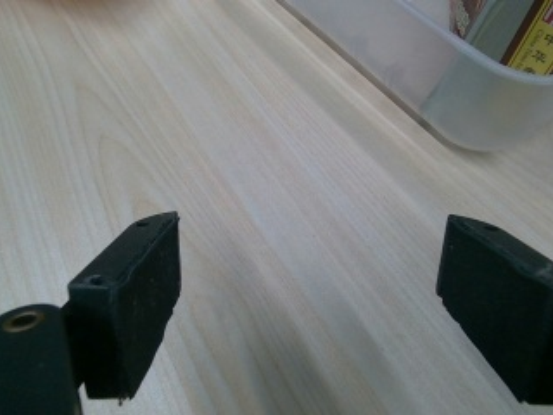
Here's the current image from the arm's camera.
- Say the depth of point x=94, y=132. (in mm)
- Around 182 mm
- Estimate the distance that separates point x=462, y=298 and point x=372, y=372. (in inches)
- Around 2.1 in
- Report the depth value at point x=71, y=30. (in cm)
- Around 22.2 cm
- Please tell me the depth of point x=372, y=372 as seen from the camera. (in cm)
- Around 12.7 cm
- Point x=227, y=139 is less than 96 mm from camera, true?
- No
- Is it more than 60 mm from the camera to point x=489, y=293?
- Yes
